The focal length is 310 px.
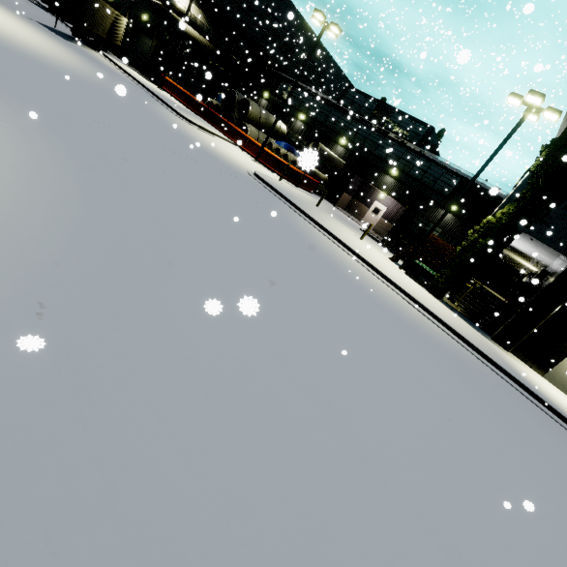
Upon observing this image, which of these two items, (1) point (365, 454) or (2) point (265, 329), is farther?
(2) point (265, 329)

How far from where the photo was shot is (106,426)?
2.67 m

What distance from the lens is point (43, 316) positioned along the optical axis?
127 inches

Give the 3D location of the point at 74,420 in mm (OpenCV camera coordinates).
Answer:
(-1746, 1151, 2579)

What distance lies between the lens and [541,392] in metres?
12.0

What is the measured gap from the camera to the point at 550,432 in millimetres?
9280

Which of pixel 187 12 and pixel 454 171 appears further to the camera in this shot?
pixel 187 12

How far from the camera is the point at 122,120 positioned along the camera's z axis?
12388mm

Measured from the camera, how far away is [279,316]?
601cm

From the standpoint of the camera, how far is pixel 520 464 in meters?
6.39

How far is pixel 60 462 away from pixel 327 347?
453 cm

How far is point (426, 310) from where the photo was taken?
1340 cm

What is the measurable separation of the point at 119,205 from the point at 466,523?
7.77 meters

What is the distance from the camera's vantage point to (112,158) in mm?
8285

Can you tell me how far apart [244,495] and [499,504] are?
15.1 ft

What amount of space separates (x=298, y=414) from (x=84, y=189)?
573cm

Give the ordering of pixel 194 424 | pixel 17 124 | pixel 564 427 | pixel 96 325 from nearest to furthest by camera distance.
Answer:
pixel 194 424, pixel 96 325, pixel 17 124, pixel 564 427

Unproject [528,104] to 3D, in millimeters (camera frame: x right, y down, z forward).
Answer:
(11770, -8584, 14993)

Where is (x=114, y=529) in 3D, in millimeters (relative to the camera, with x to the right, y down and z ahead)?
(-1180, 1725, 2130)

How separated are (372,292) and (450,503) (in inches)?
308

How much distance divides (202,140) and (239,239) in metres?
14.1

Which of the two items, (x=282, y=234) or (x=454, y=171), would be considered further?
(x=454, y=171)

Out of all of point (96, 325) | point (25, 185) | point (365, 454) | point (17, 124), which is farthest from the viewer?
point (17, 124)
